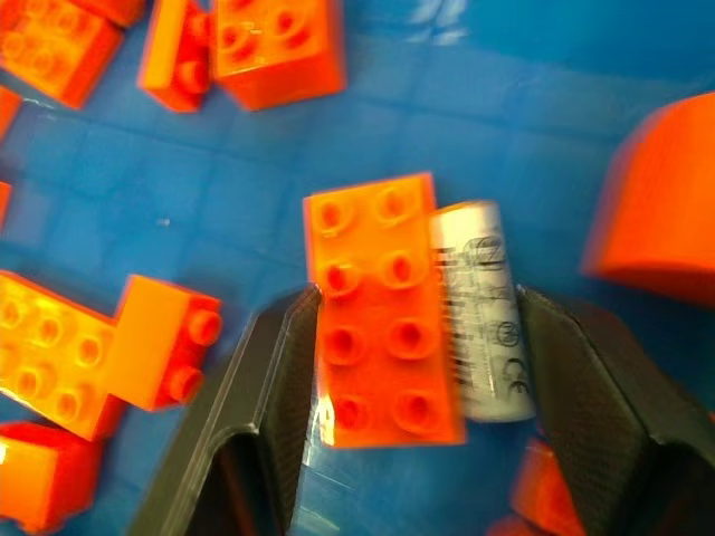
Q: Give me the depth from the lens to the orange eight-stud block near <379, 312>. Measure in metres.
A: 0.106 m, roughly.
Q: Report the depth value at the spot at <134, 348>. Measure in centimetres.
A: It's about 12.0 cm away.
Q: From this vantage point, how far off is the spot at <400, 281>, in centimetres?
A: The depth is 10.6 cm.
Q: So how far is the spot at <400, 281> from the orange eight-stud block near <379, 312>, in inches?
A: About 0.3 in.
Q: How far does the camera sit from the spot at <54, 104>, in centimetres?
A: The depth is 16.3 cm.
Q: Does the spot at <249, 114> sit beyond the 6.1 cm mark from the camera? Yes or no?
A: Yes.
